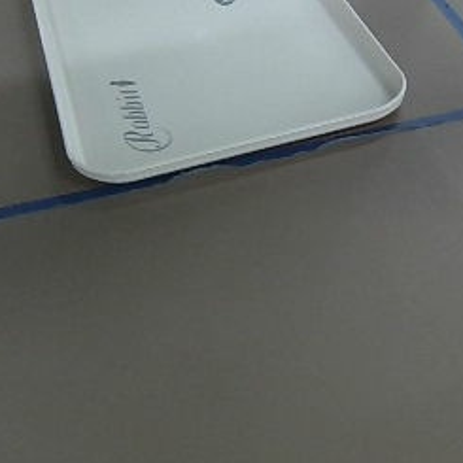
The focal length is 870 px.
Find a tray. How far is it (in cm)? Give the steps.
Position in the image: (201, 46)
Edges: (49, 77), (351, 9)
Apparent span = √((351 − 49)² + (77 − 9)²) = 310 px
Real span ≈ 22.4 cm
Depth = focal length × real span ÷ apparent span = 870 × 22.4 ÷ 310 = 62.9 cm
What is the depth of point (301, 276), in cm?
46.3
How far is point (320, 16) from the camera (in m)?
0.667
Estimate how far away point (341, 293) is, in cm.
45.3
